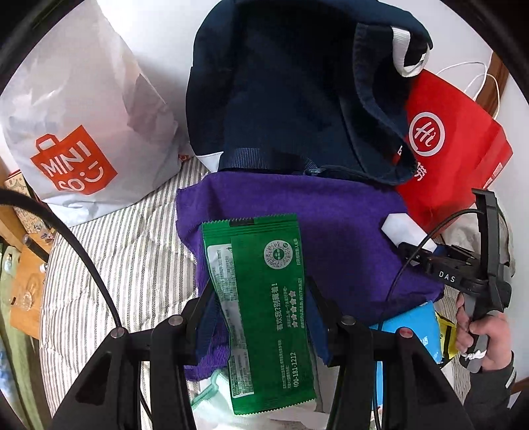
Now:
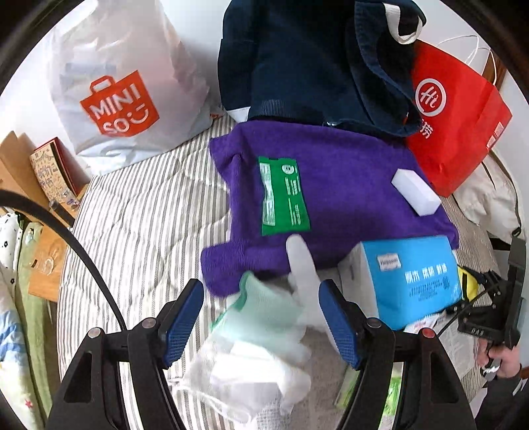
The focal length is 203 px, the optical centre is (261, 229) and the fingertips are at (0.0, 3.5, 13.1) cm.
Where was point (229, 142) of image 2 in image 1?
[196, 204]
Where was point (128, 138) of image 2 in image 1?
[86, 195]
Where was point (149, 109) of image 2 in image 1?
[103, 166]
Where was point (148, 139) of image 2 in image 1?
[107, 195]
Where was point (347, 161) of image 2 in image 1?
[326, 211]
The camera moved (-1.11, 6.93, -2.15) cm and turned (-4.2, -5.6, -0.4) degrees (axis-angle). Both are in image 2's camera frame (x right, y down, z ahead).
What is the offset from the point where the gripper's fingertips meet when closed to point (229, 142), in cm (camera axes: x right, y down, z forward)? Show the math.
Match in image 1: (196, 204)
Lens distortion: too large to triangulate
Estimated depth ~ 24.6 cm
Right of the camera ~ -4.2 cm
Down from the camera ~ -11.4 cm
From the fingertips = (right, down, depth) - fingertips = (-4.2, -11.4, 24.6) - (0.0, 3.5, 13.1) = (-4.2, -14.9, 11.5) cm
Would the fingertips close on that exact spot? no
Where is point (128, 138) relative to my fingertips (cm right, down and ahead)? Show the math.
Match in image 1: (86, 195)
Lens distortion: too large to triangulate
Estimated depth ~ 21.4 cm
Right of the camera ~ -18.2 cm
Down from the camera ~ -12.6 cm
From the fingertips = (right, down, depth) - fingertips = (-18.2, -12.6, 21.4) - (0.0, 3.5, 13.1) = (-18.2, -16.1, 8.3) cm
Would the fingertips close on that exact spot? no
